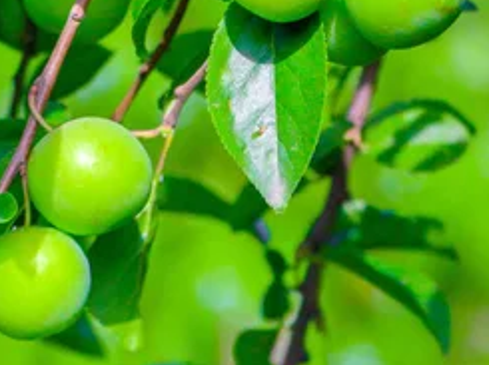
Q1. How wide does the green leaf at <268, 98> measure? Round it.
A1. ~3 centimetres

Q2. Report the depth value at the green leaf at <268, 98>. Round it.
A2. ~48 centimetres

